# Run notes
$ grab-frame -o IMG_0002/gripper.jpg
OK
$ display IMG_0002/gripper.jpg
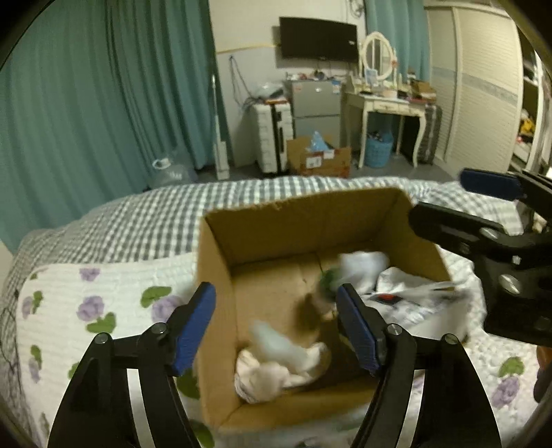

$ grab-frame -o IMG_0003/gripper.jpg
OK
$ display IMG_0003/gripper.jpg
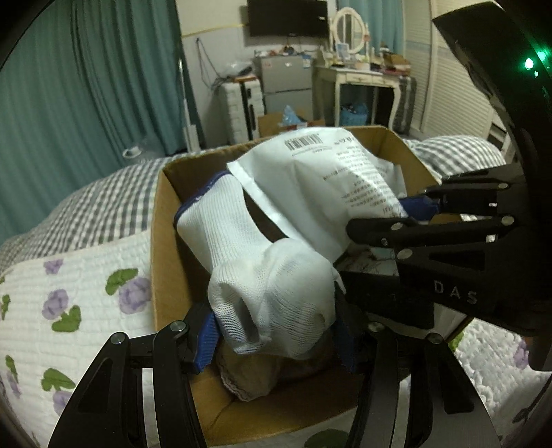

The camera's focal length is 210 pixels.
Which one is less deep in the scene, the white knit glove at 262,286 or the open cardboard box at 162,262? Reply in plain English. I'd say the white knit glove.
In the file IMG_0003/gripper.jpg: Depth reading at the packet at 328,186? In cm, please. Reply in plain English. Close to 12.4cm.
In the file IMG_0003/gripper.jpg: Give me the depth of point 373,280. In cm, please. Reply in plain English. Close to 10.7cm.
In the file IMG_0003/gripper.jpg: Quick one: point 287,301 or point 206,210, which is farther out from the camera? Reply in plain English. Point 206,210.
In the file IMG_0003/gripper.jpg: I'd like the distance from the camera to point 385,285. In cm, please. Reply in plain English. Maybe 9.9cm.
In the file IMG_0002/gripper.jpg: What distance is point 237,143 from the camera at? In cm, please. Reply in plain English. Looks like 181.4cm.
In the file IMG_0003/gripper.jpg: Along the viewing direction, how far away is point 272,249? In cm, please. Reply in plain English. That's 10.6cm.
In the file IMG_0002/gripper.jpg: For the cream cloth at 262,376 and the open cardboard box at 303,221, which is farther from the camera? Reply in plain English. Farther: the open cardboard box
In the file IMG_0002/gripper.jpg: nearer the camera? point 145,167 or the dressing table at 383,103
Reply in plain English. The dressing table at 383,103 is the nearer one.
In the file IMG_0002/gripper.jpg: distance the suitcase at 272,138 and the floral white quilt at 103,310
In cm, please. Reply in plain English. About 151.4cm, straight-line.
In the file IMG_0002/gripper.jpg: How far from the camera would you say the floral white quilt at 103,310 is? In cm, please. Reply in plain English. Estimated at 19.6cm.
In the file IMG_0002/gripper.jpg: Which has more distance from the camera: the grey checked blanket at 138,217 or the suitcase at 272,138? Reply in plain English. The more distant is the suitcase.
